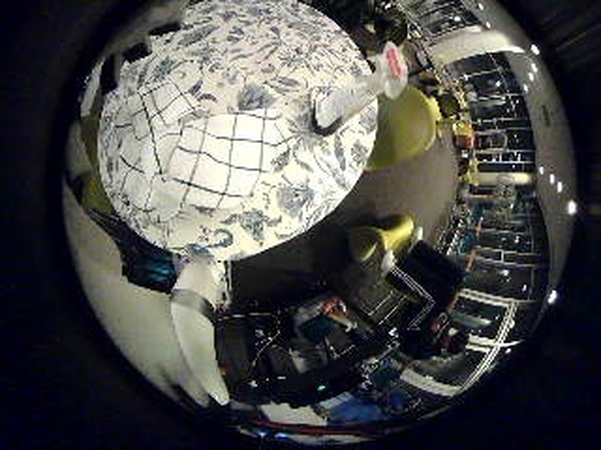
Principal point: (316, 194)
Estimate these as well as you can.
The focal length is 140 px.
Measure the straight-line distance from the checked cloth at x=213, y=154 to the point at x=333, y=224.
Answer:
about 49.8 in
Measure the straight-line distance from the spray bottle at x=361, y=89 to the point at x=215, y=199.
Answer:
about 11.4 in
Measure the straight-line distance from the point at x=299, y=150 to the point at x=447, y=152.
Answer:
about 171.2 in
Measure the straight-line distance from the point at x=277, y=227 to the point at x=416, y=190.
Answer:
about 94.8 in
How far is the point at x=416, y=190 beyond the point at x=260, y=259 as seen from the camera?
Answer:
about 39.6 in
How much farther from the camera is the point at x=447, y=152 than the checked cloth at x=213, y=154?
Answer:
about 104.5 in
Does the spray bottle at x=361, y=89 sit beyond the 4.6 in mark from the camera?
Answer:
yes
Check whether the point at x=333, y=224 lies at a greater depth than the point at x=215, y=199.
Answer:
yes
